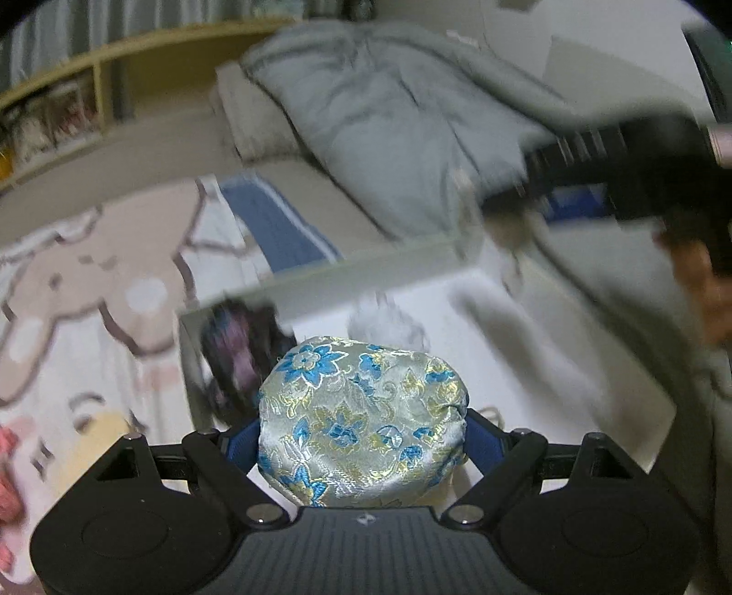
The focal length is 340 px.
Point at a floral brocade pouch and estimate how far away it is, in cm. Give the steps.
Pixel: (362, 424)
Endpoints: (260, 420), (465, 424)
Size in the image = √((465 - 260)² + (424 - 420)²) = 205 px
True size ≈ 7.9 cm
Depth = focal length · true size / size in the image = 340 · 7.9 / 205 = 13.1 cm
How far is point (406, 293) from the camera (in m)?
0.33
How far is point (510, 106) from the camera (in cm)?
51.8
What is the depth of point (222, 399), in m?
0.21
